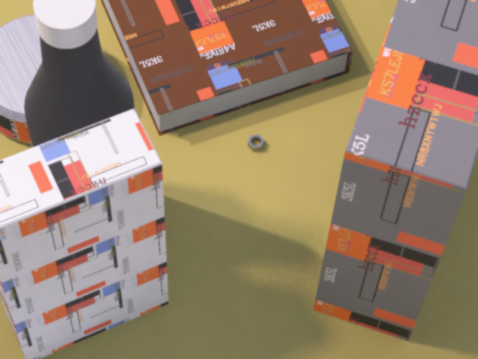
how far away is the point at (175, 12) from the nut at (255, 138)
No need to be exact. 102 mm
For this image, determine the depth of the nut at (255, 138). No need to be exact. 874 mm
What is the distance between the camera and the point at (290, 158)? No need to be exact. 871 mm
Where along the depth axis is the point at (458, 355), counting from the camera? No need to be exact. 809 mm
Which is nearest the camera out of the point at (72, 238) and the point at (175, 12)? The point at (72, 238)
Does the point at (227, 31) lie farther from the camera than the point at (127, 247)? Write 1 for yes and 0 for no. 1
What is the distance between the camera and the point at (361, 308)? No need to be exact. 794 mm
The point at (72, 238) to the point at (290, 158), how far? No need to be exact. 225 mm
